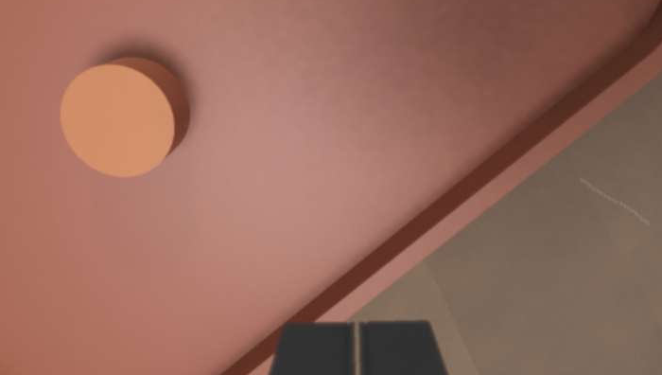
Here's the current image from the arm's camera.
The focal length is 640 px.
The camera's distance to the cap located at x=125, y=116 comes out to 18.6cm.
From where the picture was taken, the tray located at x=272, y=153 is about 20.5cm away.
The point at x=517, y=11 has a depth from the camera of 18.6cm.
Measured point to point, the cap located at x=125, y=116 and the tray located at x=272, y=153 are 4.5cm apart.
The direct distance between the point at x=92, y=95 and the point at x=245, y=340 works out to 9.8cm.
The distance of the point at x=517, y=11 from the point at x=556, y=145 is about 4.1cm.
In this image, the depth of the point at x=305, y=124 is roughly 20.1cm.
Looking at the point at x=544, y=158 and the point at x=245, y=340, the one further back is the point at x=245, y=340.
